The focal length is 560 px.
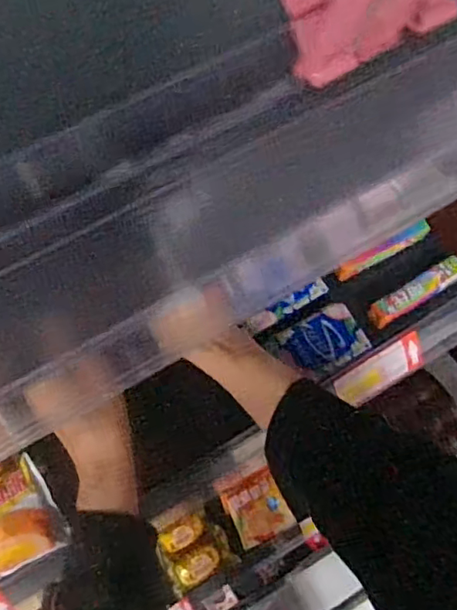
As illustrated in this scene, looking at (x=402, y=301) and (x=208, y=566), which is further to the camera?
(x=208, y=566)

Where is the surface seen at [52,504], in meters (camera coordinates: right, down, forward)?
(-0.134, 0.150, 0.409)

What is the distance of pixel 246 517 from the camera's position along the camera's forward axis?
3.099 ft

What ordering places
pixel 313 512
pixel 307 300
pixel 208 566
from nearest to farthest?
1. pixel 313 512
2. pixel 307 300
3. pixel 208 566

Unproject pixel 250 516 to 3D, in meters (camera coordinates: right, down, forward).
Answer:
(0.032, 0.352, 0.944)

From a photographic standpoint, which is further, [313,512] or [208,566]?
[208,566]

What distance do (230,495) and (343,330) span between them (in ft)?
1.83

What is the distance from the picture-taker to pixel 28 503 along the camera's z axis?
15.70 inches

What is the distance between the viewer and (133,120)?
7.74 inches

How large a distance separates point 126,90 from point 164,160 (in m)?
0.03

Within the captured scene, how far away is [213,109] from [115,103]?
3.4 cm

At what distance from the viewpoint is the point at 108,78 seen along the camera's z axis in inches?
7.41

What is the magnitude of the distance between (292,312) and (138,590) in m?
0.25

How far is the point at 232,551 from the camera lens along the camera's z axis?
3.057 ft

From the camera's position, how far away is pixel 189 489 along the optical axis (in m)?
0.96

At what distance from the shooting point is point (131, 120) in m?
0.20

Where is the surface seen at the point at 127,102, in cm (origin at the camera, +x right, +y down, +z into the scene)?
(-3.6, -7.0, 19.4)

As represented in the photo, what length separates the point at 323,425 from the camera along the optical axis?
39.8cm

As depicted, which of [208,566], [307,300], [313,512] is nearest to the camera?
[313,512]

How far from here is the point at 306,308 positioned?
1.647 ft

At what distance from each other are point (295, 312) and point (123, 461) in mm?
199

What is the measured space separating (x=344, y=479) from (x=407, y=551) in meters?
0.06
